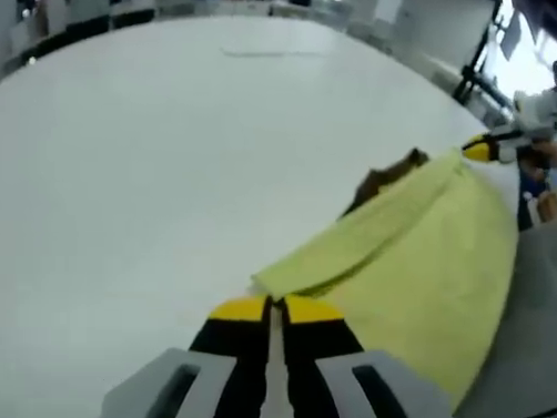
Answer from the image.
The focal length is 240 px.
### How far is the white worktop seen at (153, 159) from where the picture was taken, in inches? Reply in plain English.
From the lens, the white worktop seen at (153, 159) is about 7.6 in away.

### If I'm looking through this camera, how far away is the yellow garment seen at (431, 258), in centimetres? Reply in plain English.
From the lens, the yellow garment seen at (431, 258) is about 16.7 cm away.

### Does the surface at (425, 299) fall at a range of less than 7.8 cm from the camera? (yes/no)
no

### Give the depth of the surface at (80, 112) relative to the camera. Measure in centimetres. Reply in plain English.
The camera sees the surface at (80, 112) at a depth of 21.8 cm.

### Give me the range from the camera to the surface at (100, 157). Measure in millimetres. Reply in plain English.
The camera is separated from the surface at (100, 157) by 180 mm.

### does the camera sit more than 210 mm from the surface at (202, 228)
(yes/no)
no

